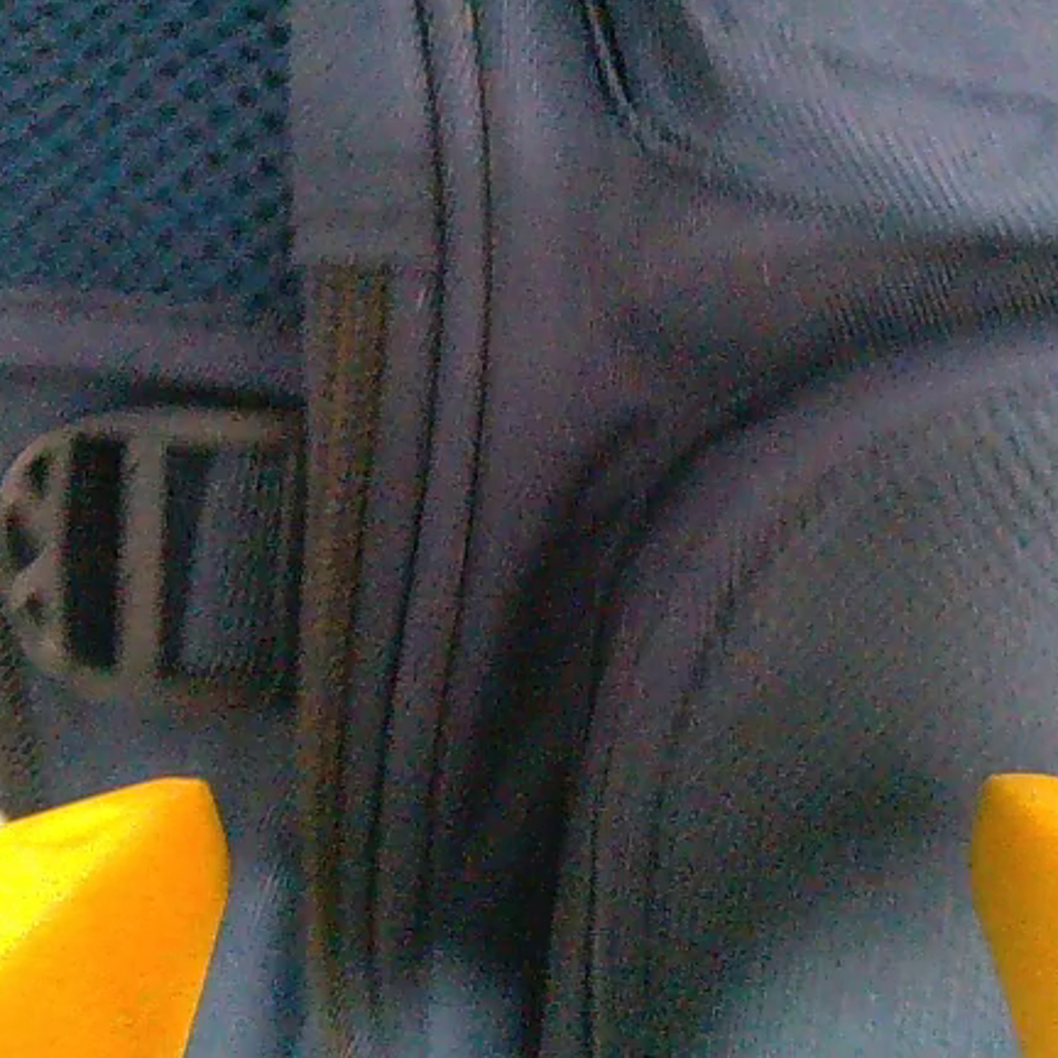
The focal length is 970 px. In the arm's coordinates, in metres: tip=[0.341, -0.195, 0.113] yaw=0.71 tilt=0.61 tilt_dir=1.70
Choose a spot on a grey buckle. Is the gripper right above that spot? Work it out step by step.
Grey buckle: pixel (140, 557)
Going straight down, the gripper lands at: (550, 787)
Offset right in the image ≈ -0.044 m
Offset up in the image ≈ 0.026 m
Image right, in the arm's axes = (cos(yaw), sin(yaw)) = (cos(0.71), sin(0.71)) = (0.758, 0.652)
Image up, in the arm's axes = (-sin(yaw), cos(yaw)) = (-0.652, 0.758)
Move = offset right × image right + offset up × image up = -0.044 × (0.758, 0.652) + 0.026 × (-0.652, 0.758) = (-0.050, -0.009) m
Goal = tip + move = (0.341, -0.195) + (-0.050, -0.009) = (0.291, -0.204) m
Distance to move = √((-0.050)² + (-0.009)²) = 0.051 m
Lined up (within 0.02 m)? 0.051 ≥ 0.02, so no
